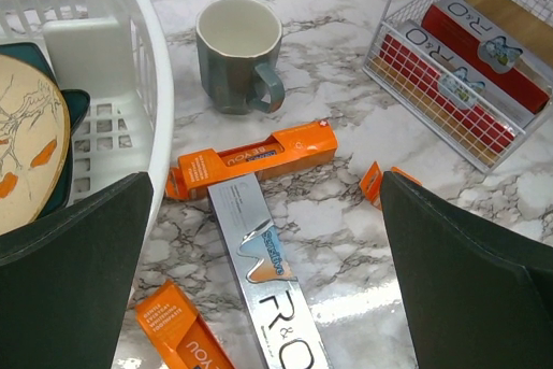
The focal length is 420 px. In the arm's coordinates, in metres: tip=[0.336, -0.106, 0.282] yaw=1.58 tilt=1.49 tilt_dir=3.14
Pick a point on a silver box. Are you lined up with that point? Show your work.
Silver box: pixel (266, 280)
Where the gripper would land if lowered vertically: (236, 326)
Offset right in the image: about 0.021 m
Offset up in the image: about 0.029 m
Image right, in the arm's axes = (cos(yaw), sin(yaw)) = (cos(1.58), sin(1.58)) = (-0.009, 1.000)
Image up, in the arm's axes = (-sin(yaw), cos(yaw)) = (-1.000, -0.009)
Move = offset right * image right + offset up * image up = 0.021 * (-0.009, 1.000) + 0.029 * (-1.000, -0.009) = (-0.029, 0.021) m
Goal = tip + move = (0.336, -0.106) + (-0.029, 0.021) = (0.307, -0.085) m
Length of the move = sqrt((-0.029)^2 + 0.021^2) = 0.036 m
Lined up (within 0.02 m)? 0.036 >= 0.02, so no
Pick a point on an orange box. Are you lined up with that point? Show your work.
Orange box: pixel (252, 159)
Where the gripper would land if lowered vertically: (236, 326)
Offset right in the image: about 0.006 m
Offset up in the image: about 0.146 m
Image right, in the arm's axes = (cos(yaw), sin(yaw)) = (cos(1.58), sin(1.58)) = (-0.009, 1.000)
Image up, in the arm's axes = (-sin(yaw), cos(yaw)) = (-1.000, -0.009)
Move = offset right * image right + offset up * image up = 0.006 * (-0.009, 1.000) + 0.146 * (-1.000, -0.009) = (-0.146, 0.005) m
Goal = tip + move = (0.336, -0.106) + (-0.146, 0.005) = (0.190, -0.101) m
Length of the move = sqrt((-0.146)^2 + 0.005^2) = 0.146 m
Lined up (within 0.02 m)? 0.146 >= 0.02, so no
